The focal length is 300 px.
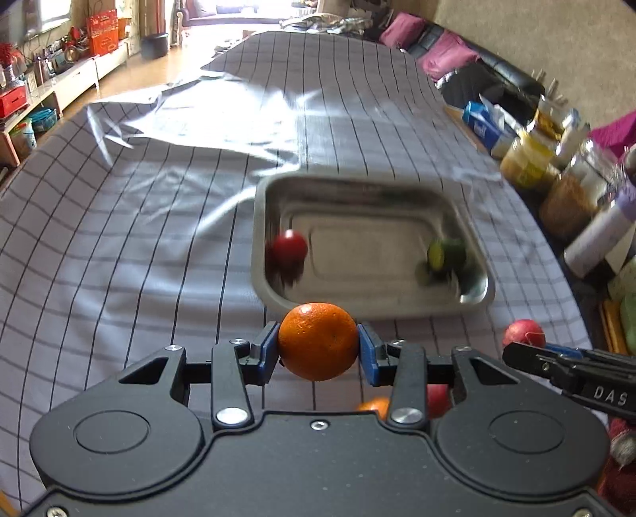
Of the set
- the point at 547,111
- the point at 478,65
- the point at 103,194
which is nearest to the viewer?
the point at 103,194

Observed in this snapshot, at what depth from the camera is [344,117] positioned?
47.6 cm

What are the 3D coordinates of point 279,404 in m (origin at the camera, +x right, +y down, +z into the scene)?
(-0.034, 0.114, 0.212)

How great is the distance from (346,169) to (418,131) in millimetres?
233

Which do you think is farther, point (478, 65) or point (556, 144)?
point (478, 65)

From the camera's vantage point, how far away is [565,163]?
430 millimetres

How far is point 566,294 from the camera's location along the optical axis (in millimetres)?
337

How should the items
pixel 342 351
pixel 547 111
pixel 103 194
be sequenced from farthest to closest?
pixel 547 111 → pixel 103 194 → pixel 342 351

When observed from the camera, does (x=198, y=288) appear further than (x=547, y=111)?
No

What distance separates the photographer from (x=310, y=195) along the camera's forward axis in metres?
0.335

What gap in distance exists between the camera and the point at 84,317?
0.697 ft

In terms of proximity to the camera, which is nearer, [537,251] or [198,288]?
[198,288]

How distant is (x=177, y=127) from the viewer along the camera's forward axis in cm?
41.0

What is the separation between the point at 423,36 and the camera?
2.327 meters

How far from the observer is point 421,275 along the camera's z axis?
0.316 meters

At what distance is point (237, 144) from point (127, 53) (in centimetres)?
379.2

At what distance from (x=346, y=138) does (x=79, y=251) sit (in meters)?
0.399

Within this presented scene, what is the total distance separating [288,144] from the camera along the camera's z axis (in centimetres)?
40.1

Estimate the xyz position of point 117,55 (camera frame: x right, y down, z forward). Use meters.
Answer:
(-2.335, -2.326, 2.146)

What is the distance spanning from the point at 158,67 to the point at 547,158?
3.567 meters

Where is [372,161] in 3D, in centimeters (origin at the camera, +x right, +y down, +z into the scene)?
(7.1, -13.8, 40.1)

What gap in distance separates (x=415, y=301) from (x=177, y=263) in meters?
0.243

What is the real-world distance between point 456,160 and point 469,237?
0.244 metres
